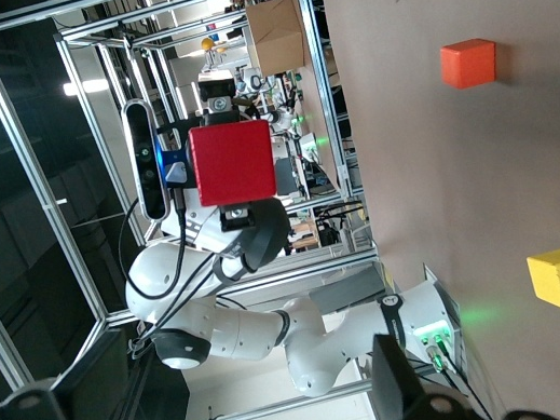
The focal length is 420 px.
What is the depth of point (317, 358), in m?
0.89
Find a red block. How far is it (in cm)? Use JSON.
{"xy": [467, 63], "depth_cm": 51.9}
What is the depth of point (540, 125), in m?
0.47
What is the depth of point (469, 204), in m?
0.70
